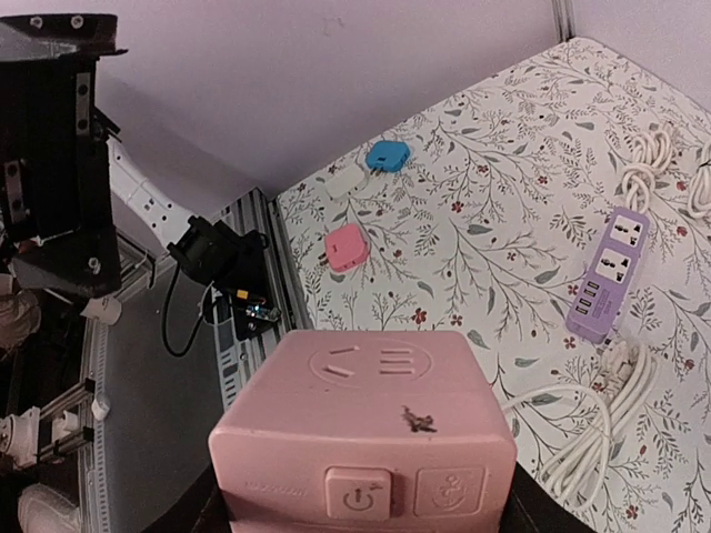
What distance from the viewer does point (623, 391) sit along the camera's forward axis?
0.898 feet

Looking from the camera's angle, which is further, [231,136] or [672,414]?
[231,136]

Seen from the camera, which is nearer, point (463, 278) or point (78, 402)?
point (463, 278)

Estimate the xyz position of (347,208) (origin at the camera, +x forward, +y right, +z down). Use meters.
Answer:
(0.588, -0.016, -0.087)

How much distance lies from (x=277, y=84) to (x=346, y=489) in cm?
63.8

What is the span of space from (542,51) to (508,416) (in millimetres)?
727

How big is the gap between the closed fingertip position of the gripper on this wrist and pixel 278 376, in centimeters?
3.4

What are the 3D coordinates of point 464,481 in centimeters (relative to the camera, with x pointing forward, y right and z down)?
(6.0, 2.0, 4.0)

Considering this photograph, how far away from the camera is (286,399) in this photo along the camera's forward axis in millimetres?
74

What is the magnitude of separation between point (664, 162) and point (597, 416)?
1.099 feet

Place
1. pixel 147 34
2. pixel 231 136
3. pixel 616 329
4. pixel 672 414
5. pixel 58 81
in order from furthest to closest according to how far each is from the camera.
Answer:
pixel 231 136
pixel 147 34
pixel 616 329
pixel 672 414
pixel 58 81

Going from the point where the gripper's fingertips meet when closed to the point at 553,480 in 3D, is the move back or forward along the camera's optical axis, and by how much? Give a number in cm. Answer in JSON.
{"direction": "forward", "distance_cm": 17.5}

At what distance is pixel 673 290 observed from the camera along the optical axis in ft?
1.048

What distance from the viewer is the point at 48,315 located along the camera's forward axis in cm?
222.6

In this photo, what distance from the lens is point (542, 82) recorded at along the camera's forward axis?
554mm

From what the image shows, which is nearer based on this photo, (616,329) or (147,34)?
(616,329)

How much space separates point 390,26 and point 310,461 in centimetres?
66.4

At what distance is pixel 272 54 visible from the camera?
540mm

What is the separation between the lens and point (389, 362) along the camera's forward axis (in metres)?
0.092

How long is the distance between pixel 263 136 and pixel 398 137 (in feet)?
0.788

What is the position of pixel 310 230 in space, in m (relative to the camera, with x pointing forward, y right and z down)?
(0.599, -0.074, -0.054)

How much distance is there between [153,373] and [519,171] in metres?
0.681

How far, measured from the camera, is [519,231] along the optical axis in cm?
44.3

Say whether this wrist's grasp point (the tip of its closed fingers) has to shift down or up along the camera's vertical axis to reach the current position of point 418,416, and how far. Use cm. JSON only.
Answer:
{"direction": "up", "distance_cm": 2.4}

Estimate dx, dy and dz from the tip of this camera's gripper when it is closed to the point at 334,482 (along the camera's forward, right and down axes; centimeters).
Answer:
(-3.3, -0.5, -1.4)

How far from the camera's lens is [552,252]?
410mm

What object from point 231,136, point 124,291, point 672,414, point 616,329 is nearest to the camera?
point 672,414
